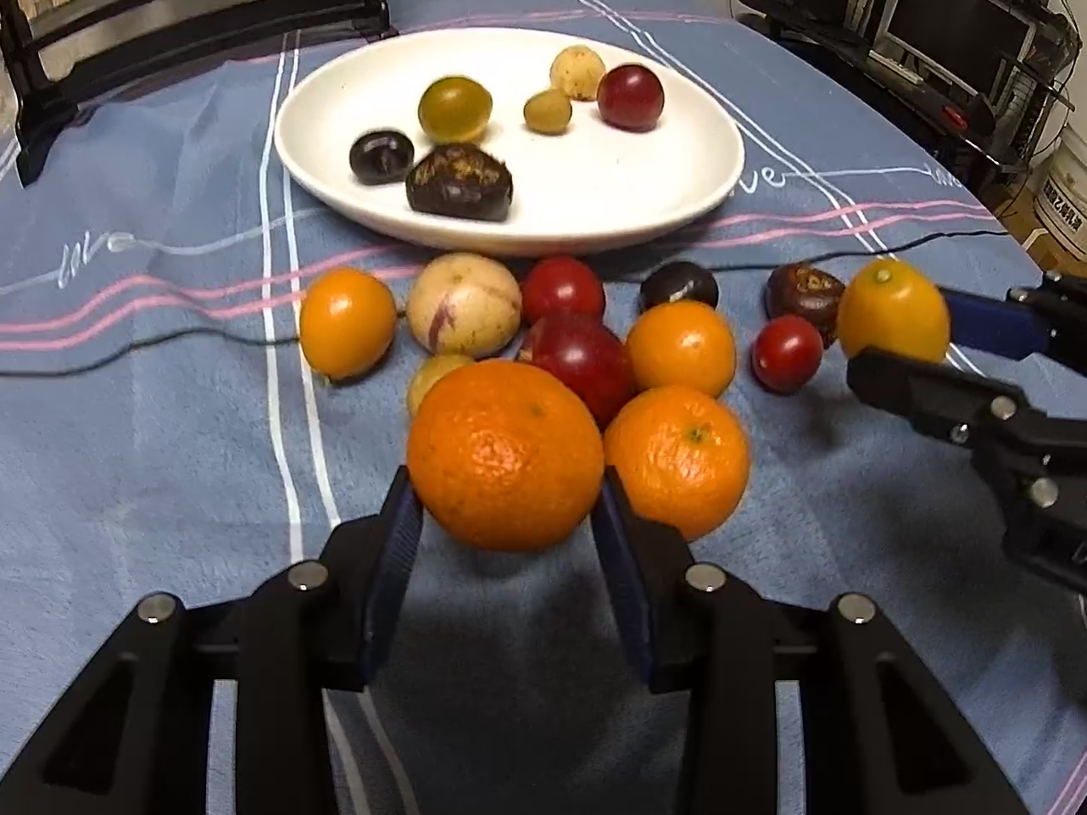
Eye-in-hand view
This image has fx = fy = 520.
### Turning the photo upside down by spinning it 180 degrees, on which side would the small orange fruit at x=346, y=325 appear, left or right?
right

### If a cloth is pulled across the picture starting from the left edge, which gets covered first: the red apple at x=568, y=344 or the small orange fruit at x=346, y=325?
the small orange fruit

